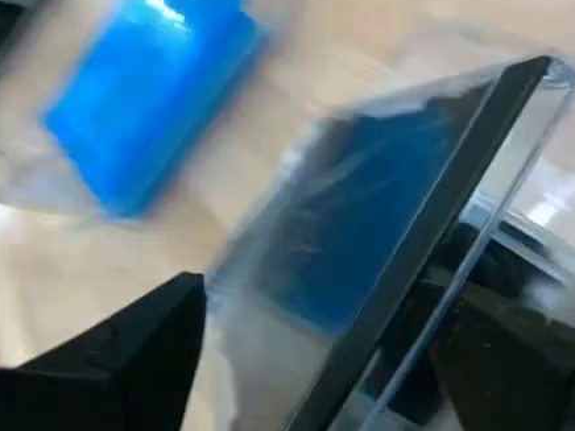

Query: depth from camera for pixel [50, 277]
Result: The depth is 36.8 centimetres.
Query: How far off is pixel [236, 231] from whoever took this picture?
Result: The depth is 28.1 centimetres.
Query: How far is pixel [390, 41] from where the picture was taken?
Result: I'd estimate 26.6 centimetres.
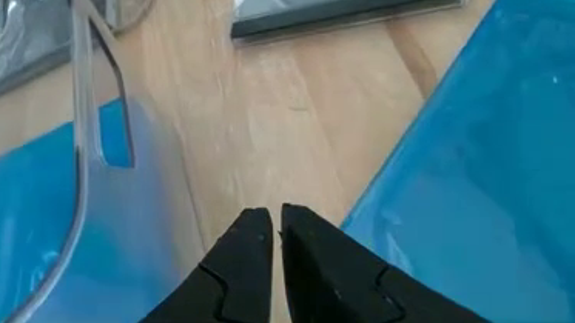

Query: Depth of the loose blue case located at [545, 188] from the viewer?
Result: Depth: 18.8 centimetres.
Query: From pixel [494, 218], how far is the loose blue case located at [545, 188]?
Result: Approximately 2.0 centimetres.
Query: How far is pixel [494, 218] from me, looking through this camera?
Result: The camera is 19.0 centimetres from pixel [494, 218].
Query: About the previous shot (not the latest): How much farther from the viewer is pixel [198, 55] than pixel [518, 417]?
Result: My estimate is 21.7 centimetres.
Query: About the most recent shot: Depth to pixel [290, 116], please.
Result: Somewhere near 25.1 centimetres.
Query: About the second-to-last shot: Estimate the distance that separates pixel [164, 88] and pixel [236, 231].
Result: The distance is about 11.2 centimetres.
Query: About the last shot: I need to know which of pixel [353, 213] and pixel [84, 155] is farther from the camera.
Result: I'd go with pixel [353, 213].
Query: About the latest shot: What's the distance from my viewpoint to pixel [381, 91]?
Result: About 24.1 centimetres.
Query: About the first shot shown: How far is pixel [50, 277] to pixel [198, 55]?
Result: 23.3 centimetres or so.
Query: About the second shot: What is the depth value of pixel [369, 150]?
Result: 22.7 centimetres.
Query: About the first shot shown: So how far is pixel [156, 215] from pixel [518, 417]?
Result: Estimated: 29.1 centimetres.
